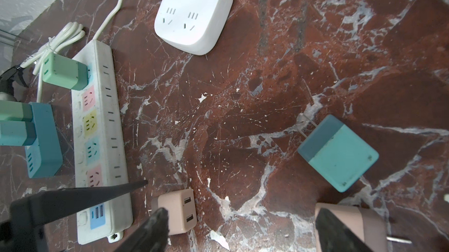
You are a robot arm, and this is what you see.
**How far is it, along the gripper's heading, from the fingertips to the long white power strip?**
16.3 cm

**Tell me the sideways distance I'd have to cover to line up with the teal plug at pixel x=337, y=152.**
7.9 cm right

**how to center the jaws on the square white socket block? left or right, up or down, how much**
5.5 cm left / 10.5 cm up

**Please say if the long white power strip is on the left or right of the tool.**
left

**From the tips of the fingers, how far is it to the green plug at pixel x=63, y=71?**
34.2 cm

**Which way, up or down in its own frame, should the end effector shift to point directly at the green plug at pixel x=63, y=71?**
up

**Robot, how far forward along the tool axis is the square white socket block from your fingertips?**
19.3 cm

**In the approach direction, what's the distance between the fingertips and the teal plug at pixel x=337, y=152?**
4.8 cm

